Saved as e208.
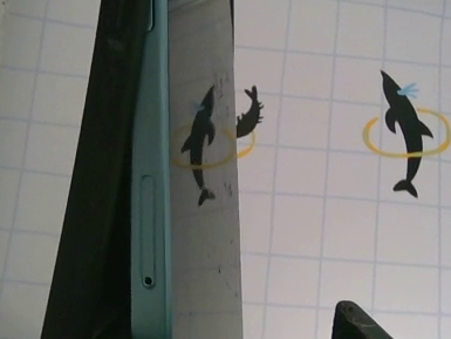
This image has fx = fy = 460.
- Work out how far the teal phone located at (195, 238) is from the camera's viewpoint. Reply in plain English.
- Around 10.3cm.
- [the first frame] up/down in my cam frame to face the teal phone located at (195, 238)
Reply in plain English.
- Go up.
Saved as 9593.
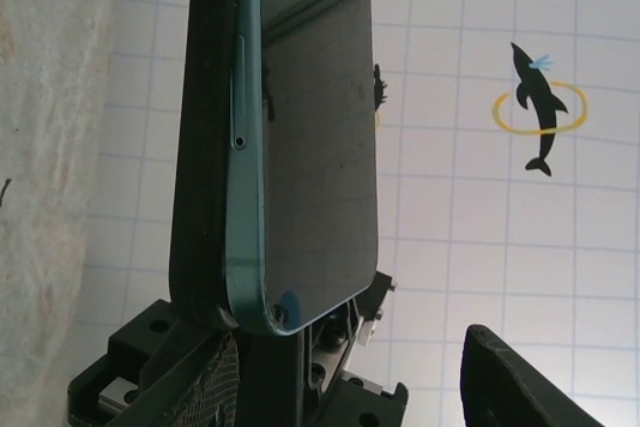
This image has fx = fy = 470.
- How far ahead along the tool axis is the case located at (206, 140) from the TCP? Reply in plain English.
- I'd say 1.8cm.
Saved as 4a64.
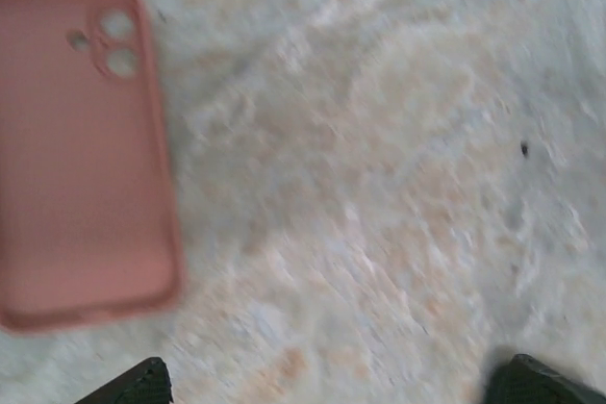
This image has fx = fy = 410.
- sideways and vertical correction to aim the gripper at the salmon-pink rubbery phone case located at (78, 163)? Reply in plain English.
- 11.4cm left and 2.0cm up, roughly.
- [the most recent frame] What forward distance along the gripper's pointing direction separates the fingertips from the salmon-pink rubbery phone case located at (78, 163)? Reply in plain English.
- Around 10.4cm forward.
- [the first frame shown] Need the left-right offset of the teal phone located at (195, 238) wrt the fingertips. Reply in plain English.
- About 1.0cm left.
